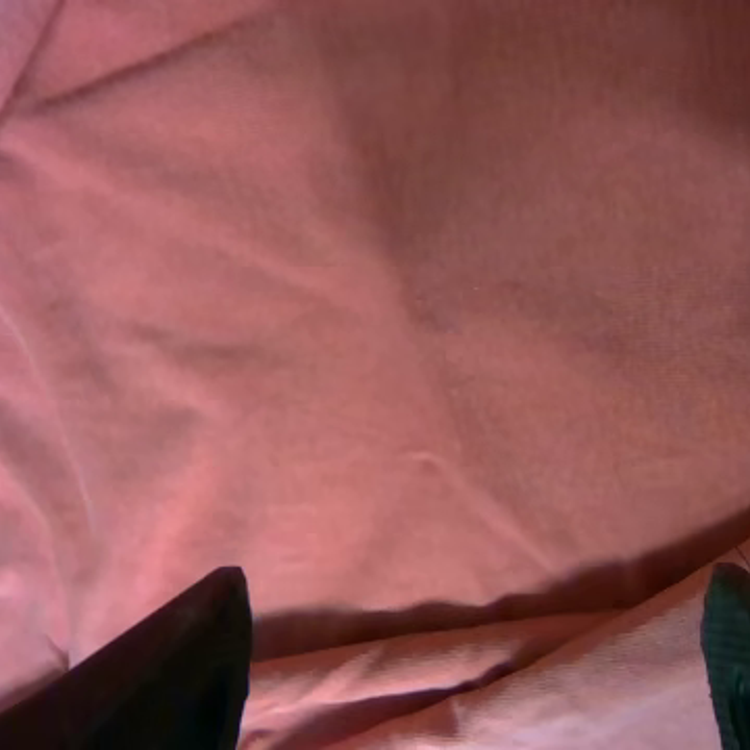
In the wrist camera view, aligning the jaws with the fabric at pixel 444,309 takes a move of 6 mm to the left and 25 mm up.
